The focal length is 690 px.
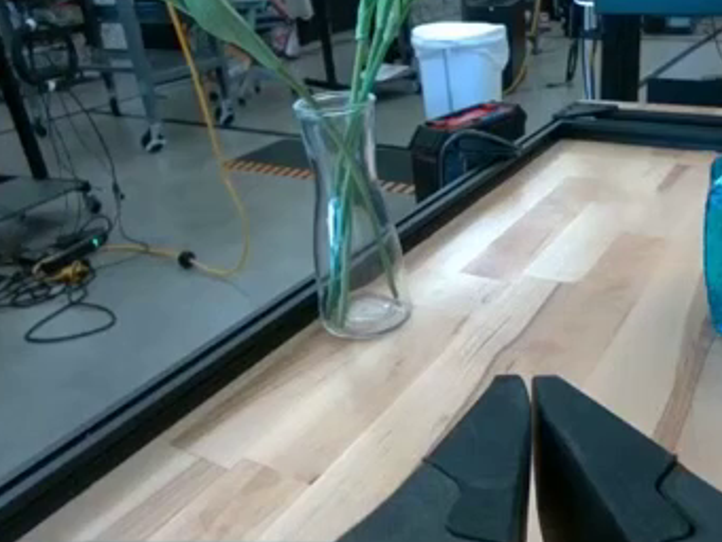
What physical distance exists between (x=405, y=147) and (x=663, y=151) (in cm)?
275.2

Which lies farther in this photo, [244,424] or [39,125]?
[39,125]

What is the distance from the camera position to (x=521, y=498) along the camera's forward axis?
66 mm

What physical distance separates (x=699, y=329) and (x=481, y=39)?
2895 mm

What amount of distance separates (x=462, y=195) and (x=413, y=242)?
0.085 meters

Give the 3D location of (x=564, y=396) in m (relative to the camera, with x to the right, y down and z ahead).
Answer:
(0.028, 0.018, 0.092)

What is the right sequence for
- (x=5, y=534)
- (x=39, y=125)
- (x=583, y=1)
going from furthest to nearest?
(x=39, y=125)
(x=583, y=1)
(x=5, y=534)

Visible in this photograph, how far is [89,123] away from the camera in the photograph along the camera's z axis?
4.334 m

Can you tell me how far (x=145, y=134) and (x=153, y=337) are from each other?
222.2 centimetres

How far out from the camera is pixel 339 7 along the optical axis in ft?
16.904

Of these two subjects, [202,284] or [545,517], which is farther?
[202,284]

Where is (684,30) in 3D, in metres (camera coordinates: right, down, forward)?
(2.476, -1.851, 4.955)

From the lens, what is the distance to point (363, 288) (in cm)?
42.8

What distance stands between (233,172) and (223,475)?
3.359 metres

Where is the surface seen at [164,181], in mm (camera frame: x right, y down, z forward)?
(-950, -442, 3568)

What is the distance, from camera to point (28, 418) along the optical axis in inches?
74.25

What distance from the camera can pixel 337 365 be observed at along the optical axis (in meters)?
0.405

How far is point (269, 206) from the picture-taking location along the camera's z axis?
309.1cm

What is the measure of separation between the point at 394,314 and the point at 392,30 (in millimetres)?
171

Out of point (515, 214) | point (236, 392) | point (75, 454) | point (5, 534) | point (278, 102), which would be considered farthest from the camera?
point (278, 102)

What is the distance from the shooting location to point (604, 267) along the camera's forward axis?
47.0 cm

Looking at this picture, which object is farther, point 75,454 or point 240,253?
point 240,253

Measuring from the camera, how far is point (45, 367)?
2110 mm
